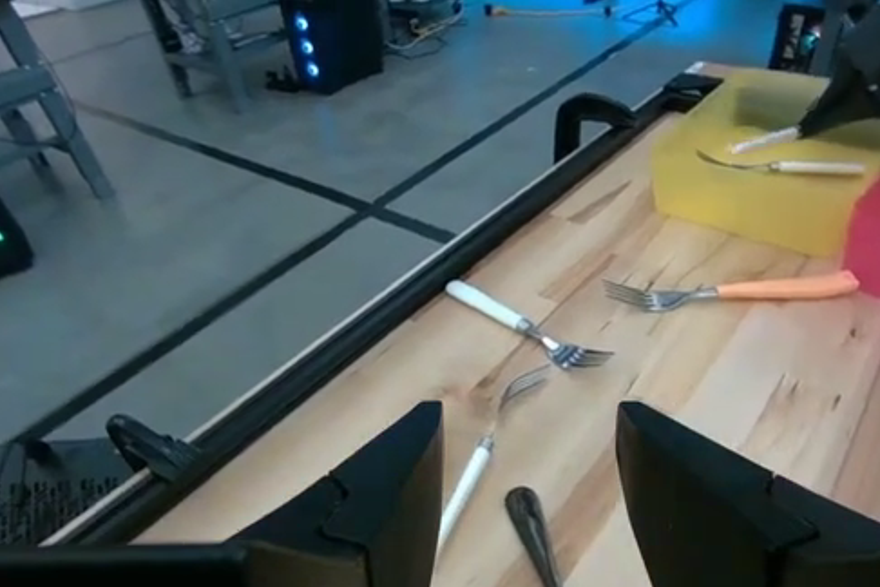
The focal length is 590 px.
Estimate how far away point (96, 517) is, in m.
0.359
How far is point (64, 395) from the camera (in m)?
1.643
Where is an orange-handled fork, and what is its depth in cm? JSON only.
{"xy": [810, 287], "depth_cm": 46.5}
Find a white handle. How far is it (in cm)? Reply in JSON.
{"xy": [460, 290], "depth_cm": 50.3}
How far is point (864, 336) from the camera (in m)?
0.435
